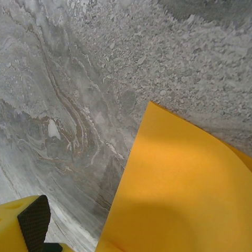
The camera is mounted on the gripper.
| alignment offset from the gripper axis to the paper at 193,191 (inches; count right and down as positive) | (1.3, -0.1) |
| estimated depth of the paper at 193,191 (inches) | 3.8 |
